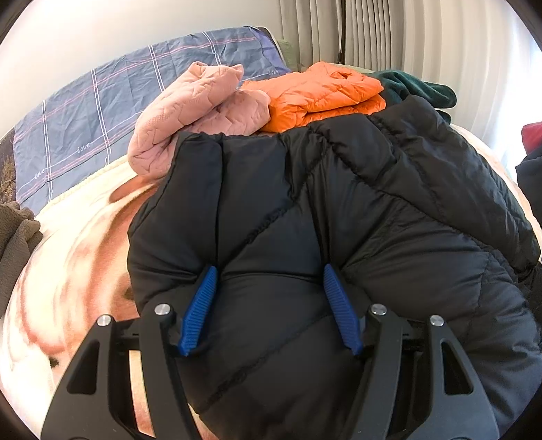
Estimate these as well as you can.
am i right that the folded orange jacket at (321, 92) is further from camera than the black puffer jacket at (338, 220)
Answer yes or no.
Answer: yes
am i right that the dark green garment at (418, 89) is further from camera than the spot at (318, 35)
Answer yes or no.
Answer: no
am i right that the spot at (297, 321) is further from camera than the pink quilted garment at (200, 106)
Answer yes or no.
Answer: no
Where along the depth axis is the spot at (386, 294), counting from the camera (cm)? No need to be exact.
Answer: 9
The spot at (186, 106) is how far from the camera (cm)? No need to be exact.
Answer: 24
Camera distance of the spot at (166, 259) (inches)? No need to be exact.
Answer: 4
